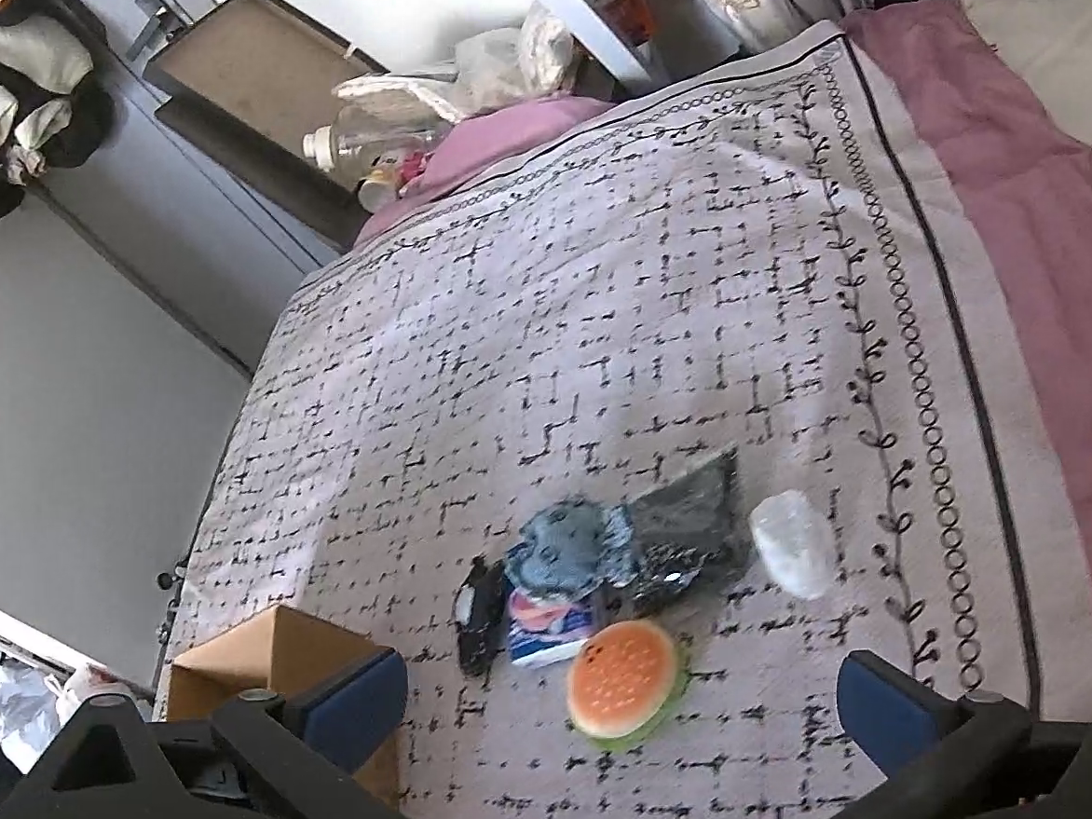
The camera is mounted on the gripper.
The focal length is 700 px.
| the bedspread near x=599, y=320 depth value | 48.4 cm |
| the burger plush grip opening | 4.9 cm |
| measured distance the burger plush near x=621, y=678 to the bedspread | 27.0 cm |
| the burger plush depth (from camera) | 30.9 cm |
